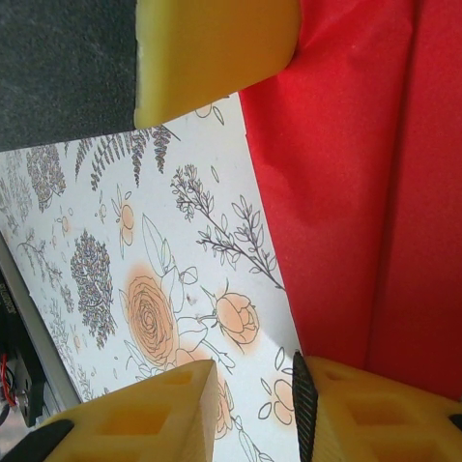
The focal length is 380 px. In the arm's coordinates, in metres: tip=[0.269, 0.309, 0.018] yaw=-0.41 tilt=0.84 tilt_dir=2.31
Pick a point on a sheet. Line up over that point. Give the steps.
Sheet: at (407, 193)
Spot straight below the gripper: (289, 360)
Gap right in the image ≈ 0.032 m
Gap up in the image ≈ 0.045 m
Image right, in the arm's axes = (cos(yaw), sin(yaw)) = (cos(-0.41), sin(-0.41)) = (0.917, -0.399)
Image up, in the arm's axes = (-sin(yaw), cos(yaw)) = (0.399, 0.917)
Move = gap right × image right + gap up × image up = 0.032 × (0.917, -0.399) + 0.045 × (0.399, 0.917) = (0.047, 0.028) m
Target = tip + move = (0.269, 0.309) + (0.047, 0.028) = (0.316, 0.337) m
Length of the move = √(0.047² + 0.028²) = 0.055 m
Lined up before the move (within 0.02 m)? 0.055 ≥ 0.02, so no
